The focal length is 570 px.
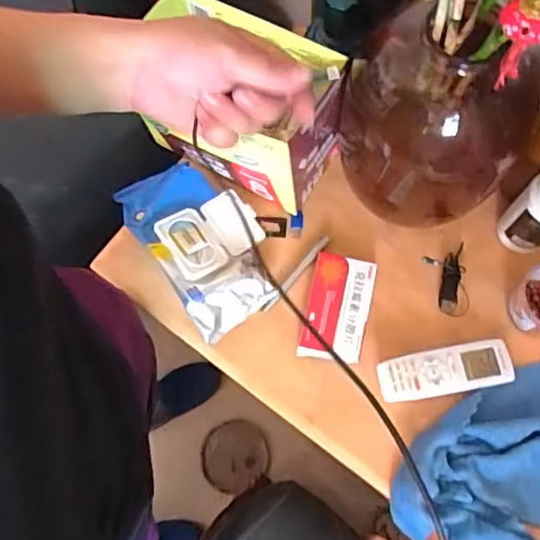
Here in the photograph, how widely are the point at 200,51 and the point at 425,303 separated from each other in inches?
18.38

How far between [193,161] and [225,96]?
402 millimetres

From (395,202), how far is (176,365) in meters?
0.714

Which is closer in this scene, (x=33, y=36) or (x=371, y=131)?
(x=33, y=36)

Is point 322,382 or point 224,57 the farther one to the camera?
point 322,382

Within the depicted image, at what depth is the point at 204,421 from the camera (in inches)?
47.02

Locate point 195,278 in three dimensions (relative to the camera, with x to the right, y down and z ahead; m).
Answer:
(-0.091, 0.010, 0.692)

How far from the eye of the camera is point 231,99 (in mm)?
380

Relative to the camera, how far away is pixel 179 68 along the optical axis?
358mm

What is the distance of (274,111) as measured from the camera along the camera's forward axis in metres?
0.387

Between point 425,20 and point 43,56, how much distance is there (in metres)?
0.354

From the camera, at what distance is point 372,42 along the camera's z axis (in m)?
0.586

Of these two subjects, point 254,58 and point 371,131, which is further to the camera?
point 371,131

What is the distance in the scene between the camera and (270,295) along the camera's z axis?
0.703 metres

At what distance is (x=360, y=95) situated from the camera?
1.950ft

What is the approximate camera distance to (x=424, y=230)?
72.6 centimetres

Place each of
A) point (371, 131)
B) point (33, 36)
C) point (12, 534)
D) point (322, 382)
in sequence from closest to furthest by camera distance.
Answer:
point (12, 534)
point (33, 36)
point (371, 131)
point (322, 382)

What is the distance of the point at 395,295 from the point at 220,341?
0.225m

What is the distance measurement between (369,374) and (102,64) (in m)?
0.471

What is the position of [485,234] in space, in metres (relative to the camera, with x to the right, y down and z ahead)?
(0.275, -0.045, 0.724)

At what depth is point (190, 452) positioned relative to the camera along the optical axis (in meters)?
1.181

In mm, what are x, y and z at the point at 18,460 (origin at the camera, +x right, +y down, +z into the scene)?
(-100, 76, 230)

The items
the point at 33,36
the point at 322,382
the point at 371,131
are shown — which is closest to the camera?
the point at 33,36
